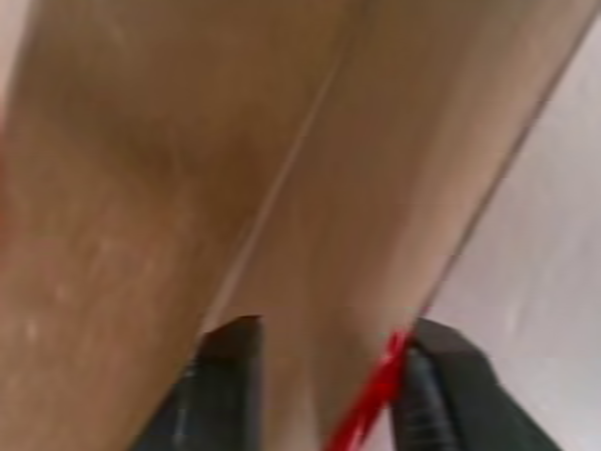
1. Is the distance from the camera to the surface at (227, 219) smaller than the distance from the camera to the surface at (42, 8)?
Nope.
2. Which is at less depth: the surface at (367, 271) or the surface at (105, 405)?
The surface at (367, 271).
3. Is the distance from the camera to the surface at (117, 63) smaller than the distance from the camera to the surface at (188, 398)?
Nope.
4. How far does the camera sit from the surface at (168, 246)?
Approx. 11 cm.
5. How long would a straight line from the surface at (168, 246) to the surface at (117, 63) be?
Approx. 3 cm.
